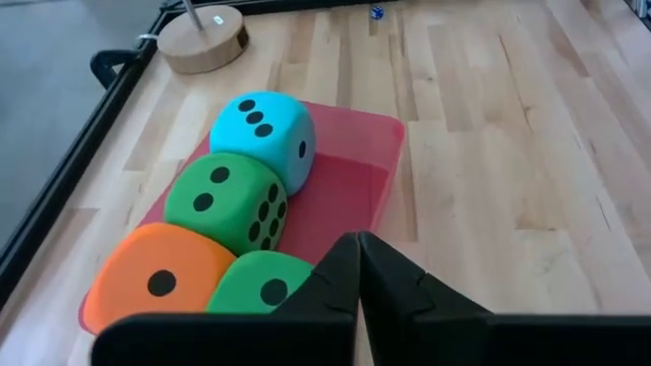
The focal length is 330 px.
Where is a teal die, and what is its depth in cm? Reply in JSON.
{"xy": [262, 128], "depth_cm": 29.8}
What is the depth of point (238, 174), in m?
0.271
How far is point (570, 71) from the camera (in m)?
0.402
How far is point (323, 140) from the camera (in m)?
0.388
